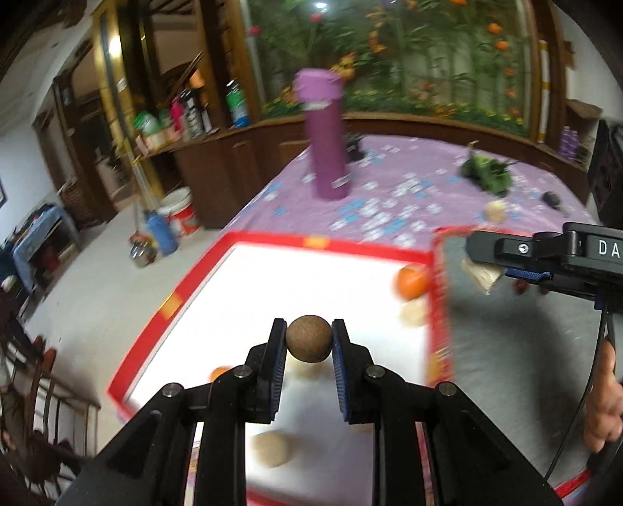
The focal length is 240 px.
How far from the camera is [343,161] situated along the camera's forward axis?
365 millimetres

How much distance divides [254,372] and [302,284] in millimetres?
182

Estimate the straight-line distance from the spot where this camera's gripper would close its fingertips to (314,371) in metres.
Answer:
0.074

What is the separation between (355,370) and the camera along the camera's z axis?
0.081m

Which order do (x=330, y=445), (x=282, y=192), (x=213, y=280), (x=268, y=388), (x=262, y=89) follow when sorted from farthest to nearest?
(x=262, y=89)
(x=282, y=192)
(x=213, y=280)
(x=330, y=445)
(x=268, y=388)

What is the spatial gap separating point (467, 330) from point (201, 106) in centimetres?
190.4

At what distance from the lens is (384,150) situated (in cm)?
56.8

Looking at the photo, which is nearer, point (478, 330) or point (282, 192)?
point (478, 330)

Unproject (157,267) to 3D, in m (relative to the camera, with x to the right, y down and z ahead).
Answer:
(-1.144, 0.030, 1.550)

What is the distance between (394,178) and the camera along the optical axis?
44.2cm

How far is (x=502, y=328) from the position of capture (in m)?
0.178

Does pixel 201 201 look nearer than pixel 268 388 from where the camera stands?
No

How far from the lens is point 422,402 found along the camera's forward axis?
6.5cm

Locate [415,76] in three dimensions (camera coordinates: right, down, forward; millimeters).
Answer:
(586, -1033, 931)

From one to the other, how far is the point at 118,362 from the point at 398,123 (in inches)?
80.99

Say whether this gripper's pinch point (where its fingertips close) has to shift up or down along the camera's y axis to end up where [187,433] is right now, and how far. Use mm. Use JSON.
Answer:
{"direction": "down", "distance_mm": 21}

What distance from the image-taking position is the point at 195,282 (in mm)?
262

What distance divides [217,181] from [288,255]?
1389mm

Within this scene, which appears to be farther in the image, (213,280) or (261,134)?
(261,134)

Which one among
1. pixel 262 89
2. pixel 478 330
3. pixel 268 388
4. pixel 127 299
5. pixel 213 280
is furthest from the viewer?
pixel 127 299

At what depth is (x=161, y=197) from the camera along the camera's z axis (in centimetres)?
173.8

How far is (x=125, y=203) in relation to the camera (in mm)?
2754

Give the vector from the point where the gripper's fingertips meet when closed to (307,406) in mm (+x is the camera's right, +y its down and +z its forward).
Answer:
(-1, 75, 30)

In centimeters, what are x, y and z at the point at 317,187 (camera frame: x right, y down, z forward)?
(1.4, -12.8, 39.4)

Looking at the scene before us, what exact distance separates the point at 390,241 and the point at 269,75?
141.3cm

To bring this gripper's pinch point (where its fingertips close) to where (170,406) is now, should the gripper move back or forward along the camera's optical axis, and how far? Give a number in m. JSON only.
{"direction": "back", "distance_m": 0.074}

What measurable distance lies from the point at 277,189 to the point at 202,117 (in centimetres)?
145.9
